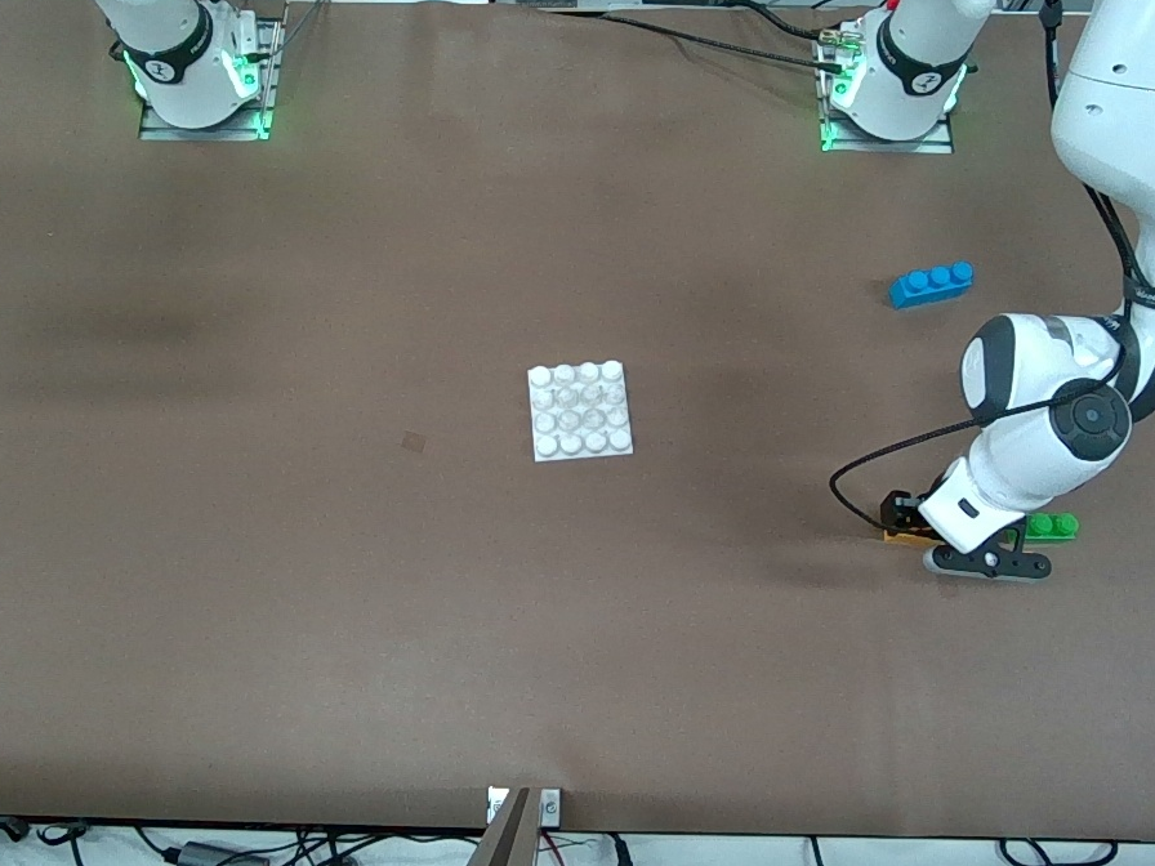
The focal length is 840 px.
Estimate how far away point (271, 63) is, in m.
1.305
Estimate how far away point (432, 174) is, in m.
1.244
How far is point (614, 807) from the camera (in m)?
0.964
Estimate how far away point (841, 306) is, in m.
1.168
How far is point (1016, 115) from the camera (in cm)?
127.3
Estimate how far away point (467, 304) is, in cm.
117.6
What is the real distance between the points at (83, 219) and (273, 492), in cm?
51.8
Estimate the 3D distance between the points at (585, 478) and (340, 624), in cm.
35.7
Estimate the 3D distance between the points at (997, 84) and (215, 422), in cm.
126.1
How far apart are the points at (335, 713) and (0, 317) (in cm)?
72.6
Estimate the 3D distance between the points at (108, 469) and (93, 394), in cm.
11.1
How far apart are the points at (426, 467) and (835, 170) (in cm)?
74.1
